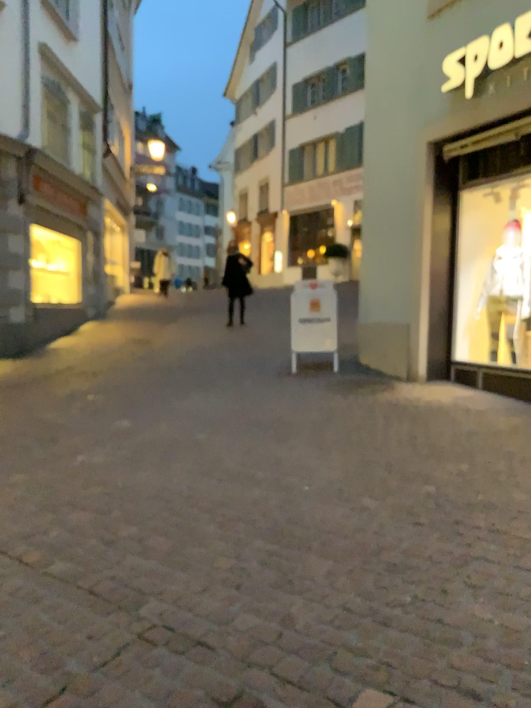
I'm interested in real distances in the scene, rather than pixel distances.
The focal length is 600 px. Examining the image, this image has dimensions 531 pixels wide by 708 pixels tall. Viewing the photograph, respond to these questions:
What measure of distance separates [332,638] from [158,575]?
852mm

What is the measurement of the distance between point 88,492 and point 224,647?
179 centimetres

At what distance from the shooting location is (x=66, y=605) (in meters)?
2.35

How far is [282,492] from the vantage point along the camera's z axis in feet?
11.0

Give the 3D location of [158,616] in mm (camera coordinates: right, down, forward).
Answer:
(-397, 1006, 2221)

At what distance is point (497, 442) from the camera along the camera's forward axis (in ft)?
13.2

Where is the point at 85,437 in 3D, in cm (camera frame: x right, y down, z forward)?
(-139, 70, 463)

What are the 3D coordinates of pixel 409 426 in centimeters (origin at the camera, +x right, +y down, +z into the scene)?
(110, 61, 455)

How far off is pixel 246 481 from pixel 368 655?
1716mm

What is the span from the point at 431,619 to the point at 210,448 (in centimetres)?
237

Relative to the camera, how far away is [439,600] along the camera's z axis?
87.0 inches

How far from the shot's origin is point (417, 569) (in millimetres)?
2443

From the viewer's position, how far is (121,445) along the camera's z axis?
441cm

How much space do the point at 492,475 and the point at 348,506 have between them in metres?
0.93

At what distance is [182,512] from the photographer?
318 cm

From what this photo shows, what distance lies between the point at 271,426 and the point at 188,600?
7.83 ft

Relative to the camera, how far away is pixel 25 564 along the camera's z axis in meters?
2.72

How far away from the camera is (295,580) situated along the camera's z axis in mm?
2408
